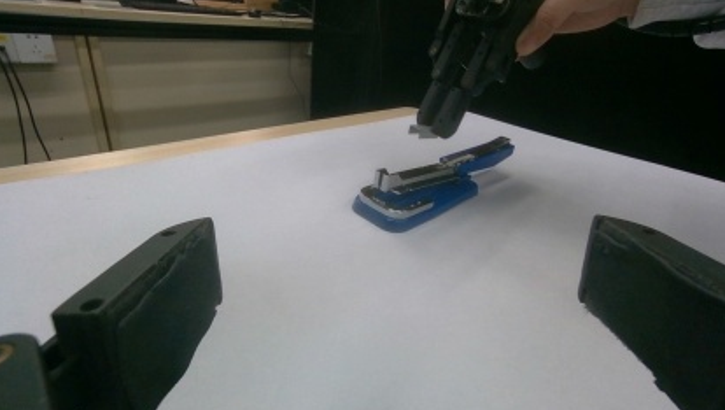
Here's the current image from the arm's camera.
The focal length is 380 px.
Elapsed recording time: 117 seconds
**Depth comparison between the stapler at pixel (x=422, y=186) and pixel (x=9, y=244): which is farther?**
stapler at pixel (x=422, y=186)

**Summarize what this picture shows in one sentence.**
A blue stapler lies open on a white tabletop while a hand guides a black gripper-like tool above it, with two dark gripper jaws in the foreground.

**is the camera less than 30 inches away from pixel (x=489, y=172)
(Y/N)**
Y.

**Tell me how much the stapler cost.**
The photo doesn't show what the stapler cost.

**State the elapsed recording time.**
117 seconds

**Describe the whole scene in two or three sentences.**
A white surface with a light wood-coloured edge holds an open blue and silver stapler. A person's hand holds a black device above it, and two dark jaws reach in from the left and right. Behind the table are a pale panelled area with a wall socket and cables, and a dark area on the right.

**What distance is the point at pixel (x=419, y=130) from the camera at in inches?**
12.7

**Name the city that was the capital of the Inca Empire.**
Cusco was the capital of the Inca Empire.

